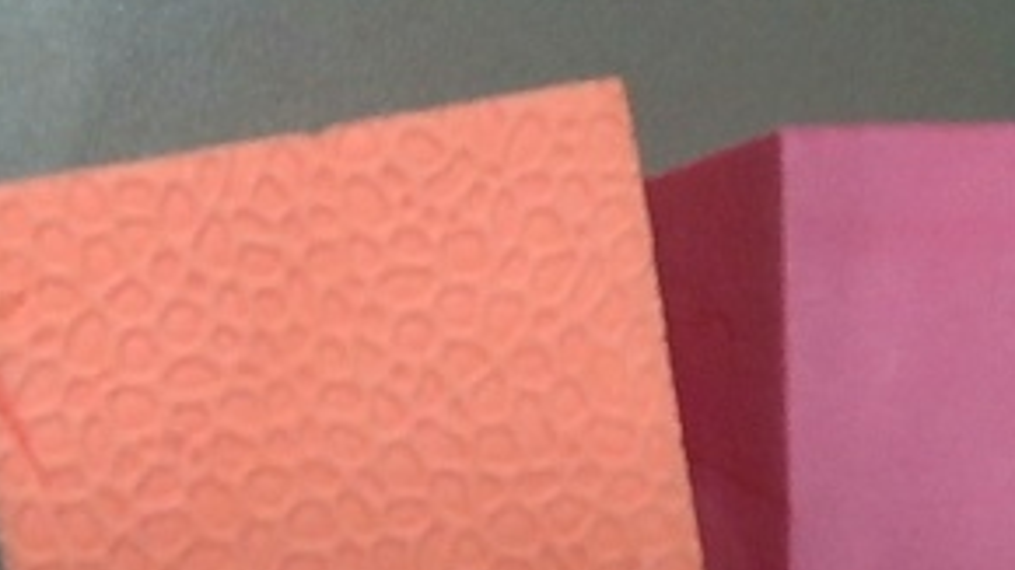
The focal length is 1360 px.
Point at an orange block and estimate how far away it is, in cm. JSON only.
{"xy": [316, 407], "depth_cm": 11.0}
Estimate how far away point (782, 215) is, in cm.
11.9
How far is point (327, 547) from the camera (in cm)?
11.1
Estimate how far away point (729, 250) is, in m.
0.128
